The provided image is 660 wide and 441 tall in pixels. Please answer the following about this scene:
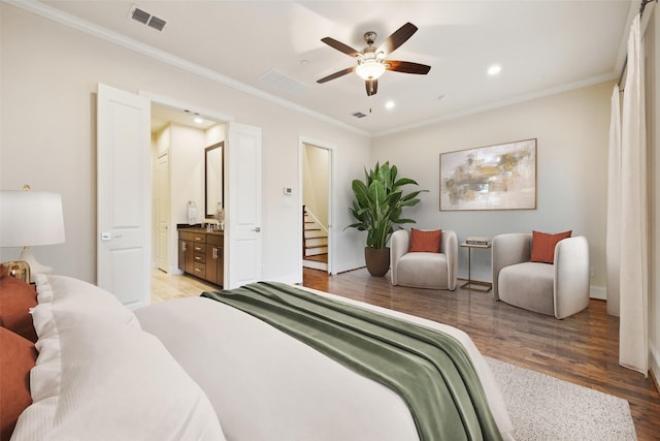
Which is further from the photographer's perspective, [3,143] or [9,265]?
[3,143]

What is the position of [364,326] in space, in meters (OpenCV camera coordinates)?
(0.15, 0.47, 1.26)

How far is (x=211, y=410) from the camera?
0.62m

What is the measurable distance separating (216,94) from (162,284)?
2993 mm

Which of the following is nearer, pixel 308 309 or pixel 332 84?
pixel 308 309

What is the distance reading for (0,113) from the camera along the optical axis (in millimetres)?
2201

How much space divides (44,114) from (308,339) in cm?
300

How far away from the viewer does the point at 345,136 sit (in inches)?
218

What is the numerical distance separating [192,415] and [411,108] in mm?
4927

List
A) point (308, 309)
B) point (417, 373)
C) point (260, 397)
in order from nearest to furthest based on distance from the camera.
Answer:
point (260, 397)
point (417, 373)
point (308, 309)

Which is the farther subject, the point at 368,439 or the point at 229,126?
the point at 229,126

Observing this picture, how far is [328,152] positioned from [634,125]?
402 cm

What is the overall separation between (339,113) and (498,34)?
257cm

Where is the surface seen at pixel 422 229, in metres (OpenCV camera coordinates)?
(1.74, 0.17, 5.32)

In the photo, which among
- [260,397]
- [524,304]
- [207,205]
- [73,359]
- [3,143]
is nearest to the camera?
[73,359]

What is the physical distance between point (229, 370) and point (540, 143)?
4.89 meters

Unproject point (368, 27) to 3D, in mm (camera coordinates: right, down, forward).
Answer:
(361, -1800, 2635)

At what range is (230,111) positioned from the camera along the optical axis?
3.72 metres

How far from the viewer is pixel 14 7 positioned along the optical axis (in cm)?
228

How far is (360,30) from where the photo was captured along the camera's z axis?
105 inches

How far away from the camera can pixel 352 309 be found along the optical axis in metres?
1.47

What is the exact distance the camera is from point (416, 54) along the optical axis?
310 centimetres

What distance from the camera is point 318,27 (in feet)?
8.67
